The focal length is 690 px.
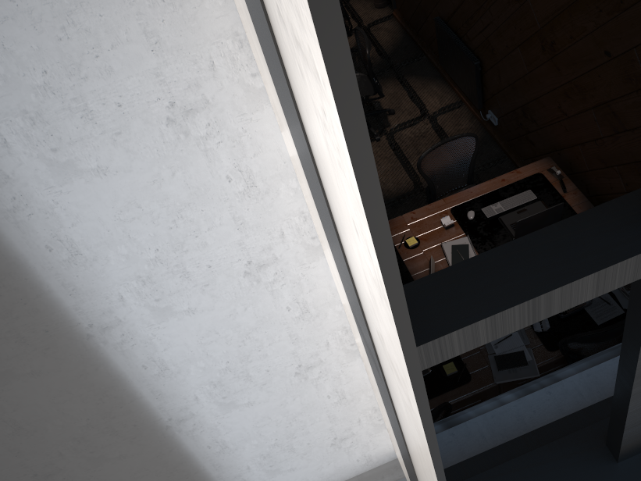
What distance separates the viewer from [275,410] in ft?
5.19

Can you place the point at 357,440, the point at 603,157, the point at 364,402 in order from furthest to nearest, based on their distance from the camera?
the point at 603,157, the point at 357,440, the point at 364,402

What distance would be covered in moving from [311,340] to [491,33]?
219 inches

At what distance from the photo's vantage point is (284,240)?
1223mm

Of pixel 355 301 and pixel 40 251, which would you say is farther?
pixel 40 251

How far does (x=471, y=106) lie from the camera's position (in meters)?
7.50

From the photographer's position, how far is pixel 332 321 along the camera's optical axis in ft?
4.67

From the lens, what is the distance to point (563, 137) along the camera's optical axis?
566cm

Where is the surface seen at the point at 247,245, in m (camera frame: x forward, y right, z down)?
(1.20, -0.13, 0.01)

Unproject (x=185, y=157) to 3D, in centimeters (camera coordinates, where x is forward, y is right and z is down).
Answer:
(104, -20, -12)

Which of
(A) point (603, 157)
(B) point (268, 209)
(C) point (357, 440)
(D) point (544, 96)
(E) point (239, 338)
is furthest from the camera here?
(D) point (544, 96)

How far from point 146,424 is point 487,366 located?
358 cm

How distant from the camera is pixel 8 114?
36.0 inches

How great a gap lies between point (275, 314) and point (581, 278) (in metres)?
0.63

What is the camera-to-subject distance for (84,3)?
85 centimetres

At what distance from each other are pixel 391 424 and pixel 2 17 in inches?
34.6

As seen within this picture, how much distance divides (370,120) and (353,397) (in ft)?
21.1

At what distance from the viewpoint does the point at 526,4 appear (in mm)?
5370

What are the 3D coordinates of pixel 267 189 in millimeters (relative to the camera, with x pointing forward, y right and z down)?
(1131, -86, -83)

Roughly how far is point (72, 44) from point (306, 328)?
0.74m

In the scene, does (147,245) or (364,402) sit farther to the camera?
(364,402)

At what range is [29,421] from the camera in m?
1.35
